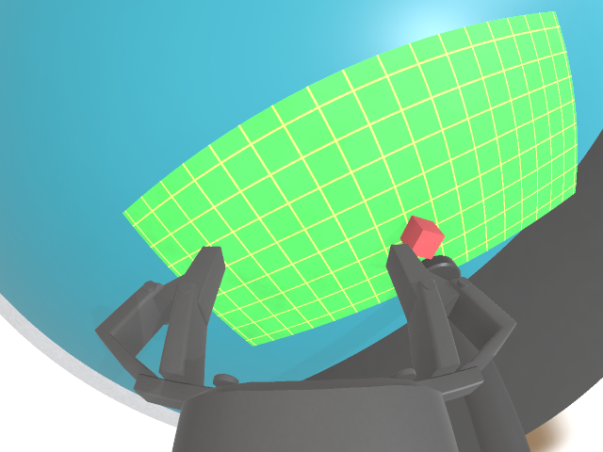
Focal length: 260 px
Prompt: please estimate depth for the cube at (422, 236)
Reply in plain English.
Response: Its depth is about 10.2 in.

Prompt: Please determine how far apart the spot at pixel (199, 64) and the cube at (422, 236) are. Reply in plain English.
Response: I get 11.4 in.

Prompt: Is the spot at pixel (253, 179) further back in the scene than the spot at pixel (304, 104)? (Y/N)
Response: Y

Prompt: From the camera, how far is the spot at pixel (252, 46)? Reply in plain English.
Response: Approximately 7.6 in.

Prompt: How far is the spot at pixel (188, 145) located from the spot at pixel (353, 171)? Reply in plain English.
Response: Roughly 6.8 in.

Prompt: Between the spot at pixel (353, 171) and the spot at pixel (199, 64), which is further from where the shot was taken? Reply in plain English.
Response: The more distant is the spot at pixel (353, 171).

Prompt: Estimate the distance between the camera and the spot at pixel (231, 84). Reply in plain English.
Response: The camera is 8.3 in from the spot at pixel (231, 84).

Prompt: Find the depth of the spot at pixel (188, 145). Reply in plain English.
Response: About 9.4 in.

